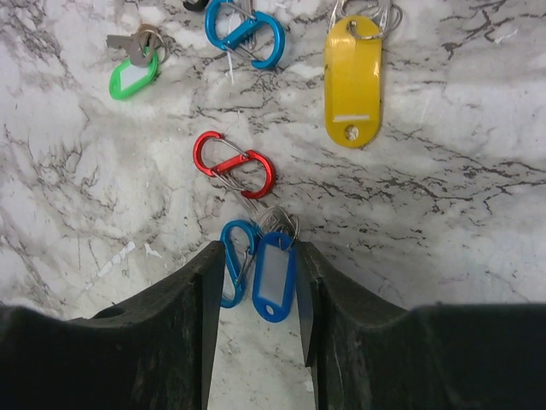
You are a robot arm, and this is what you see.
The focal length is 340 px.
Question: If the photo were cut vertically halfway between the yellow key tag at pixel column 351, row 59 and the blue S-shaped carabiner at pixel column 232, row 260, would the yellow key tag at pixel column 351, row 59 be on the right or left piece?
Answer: right

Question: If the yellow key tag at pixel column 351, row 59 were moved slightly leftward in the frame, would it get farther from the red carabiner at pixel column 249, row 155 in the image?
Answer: no

